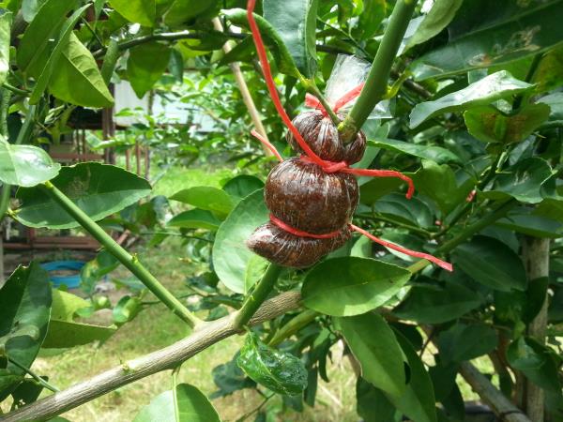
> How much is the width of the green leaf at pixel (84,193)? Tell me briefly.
Roughly 4.1 centimetres.
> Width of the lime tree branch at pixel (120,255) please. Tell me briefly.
About 0.8 centimetres.
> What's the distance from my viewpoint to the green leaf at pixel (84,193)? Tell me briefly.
Maybe 61.1 centimetres.
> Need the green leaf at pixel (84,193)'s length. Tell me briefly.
That's around 9.8 centimetres.
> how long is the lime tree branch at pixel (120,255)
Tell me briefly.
I'd put the lime tree branch at pixel (120,255) at 14.4 centimetres.
